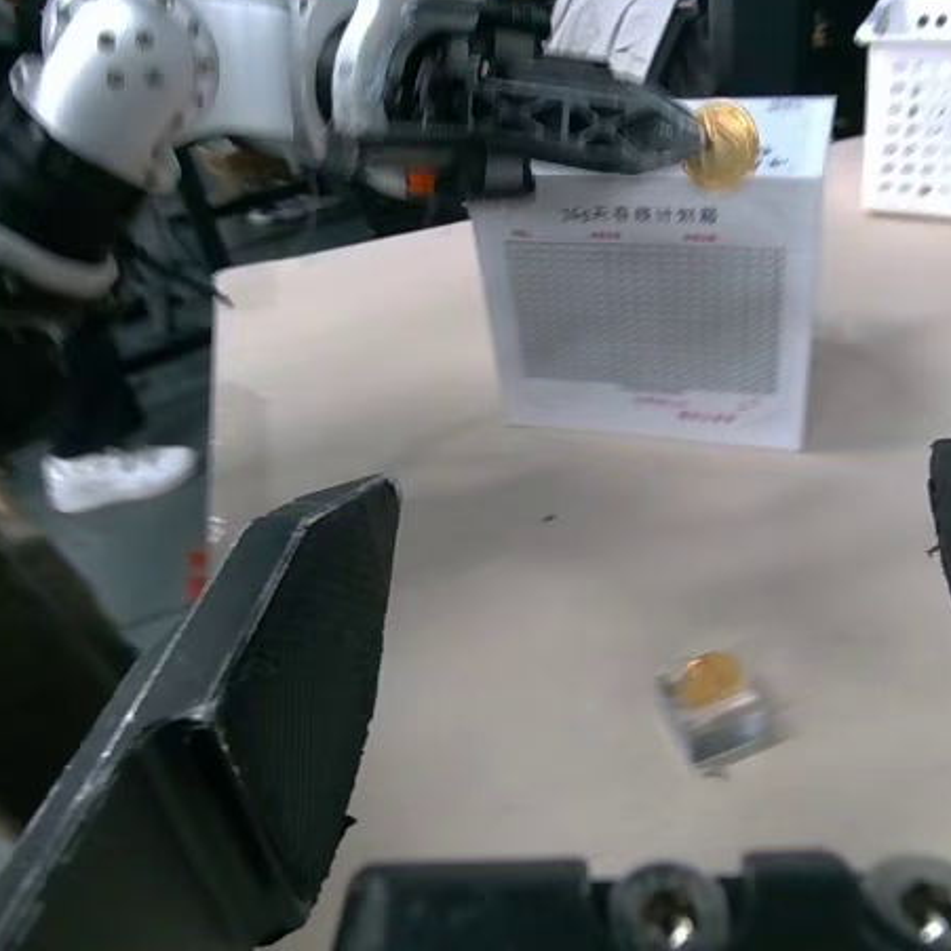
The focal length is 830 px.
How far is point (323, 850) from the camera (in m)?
0.07
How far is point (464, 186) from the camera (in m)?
0.33
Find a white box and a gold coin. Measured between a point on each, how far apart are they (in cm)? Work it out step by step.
White box: pixel (654, 298), depth ≈ 39.6 cm
Gold coin: pixel (728, 154), depth ≈ 33.1 cm
Difference across the image ≈ 5.2 cm
Depth difference = 39.6 - 33.1 = 6.5 cm
Distance = sqrt(difference across the image^2 + depth difference^2) = sqrt(5.2^2 + 6.5^2) = 8.3 cm
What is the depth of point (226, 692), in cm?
6.1
